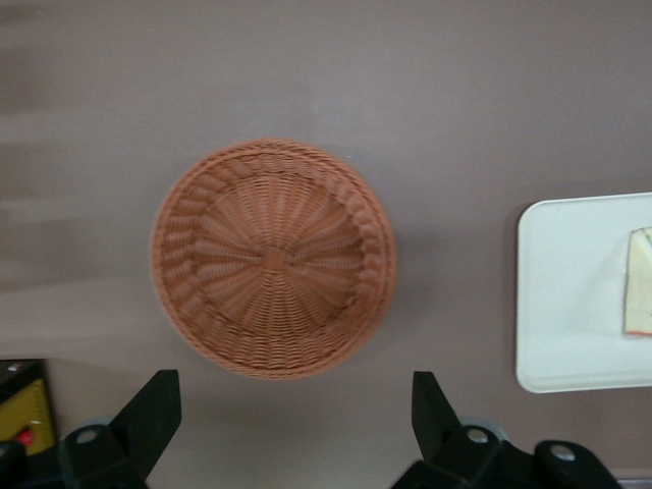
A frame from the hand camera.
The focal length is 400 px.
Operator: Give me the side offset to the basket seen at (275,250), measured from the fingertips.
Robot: 5.4 cm left
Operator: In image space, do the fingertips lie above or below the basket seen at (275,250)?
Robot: below
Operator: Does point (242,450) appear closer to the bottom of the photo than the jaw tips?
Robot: yes
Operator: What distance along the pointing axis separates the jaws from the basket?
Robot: 35.1 cm
